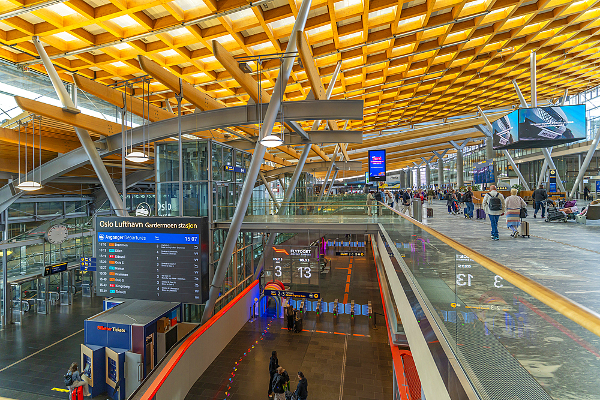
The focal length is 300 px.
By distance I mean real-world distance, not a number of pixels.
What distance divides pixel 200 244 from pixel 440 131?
28.9 meters

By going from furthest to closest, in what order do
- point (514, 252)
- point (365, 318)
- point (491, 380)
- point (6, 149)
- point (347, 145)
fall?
1. point (347, 145)
2. point (365, 318)
3. point (6, 149)
4. point (514, 252)
5. point (491, 380)

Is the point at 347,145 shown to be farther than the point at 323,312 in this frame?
Yes

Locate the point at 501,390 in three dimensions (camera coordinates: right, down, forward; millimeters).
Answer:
(1181, 1119, 1735)

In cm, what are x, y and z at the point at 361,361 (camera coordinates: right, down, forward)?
(234, 615, 1128)

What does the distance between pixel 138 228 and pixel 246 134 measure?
1235 centimetres

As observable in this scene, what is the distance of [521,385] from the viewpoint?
1.62 metres

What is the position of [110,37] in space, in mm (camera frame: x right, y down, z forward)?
(-5269, -4525, 8234)

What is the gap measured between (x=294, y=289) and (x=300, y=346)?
2.34m

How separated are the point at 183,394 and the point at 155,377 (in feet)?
4.60

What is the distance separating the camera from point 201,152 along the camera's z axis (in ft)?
43.2

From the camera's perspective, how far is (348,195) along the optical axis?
2350cm

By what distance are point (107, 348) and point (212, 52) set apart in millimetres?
10607

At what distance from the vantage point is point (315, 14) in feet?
29.1

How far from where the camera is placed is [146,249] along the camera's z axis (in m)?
7.72

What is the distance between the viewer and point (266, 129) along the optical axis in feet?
30.1

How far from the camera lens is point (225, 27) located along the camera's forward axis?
8055 millimetres

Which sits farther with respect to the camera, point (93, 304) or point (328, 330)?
point (93, 304)

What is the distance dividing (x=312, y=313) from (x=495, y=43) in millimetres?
15695

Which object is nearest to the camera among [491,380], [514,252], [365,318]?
[491,380]

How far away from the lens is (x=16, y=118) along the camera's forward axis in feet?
32.5

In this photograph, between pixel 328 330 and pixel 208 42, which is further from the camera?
pixel 328 330

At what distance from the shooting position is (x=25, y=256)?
16859mm
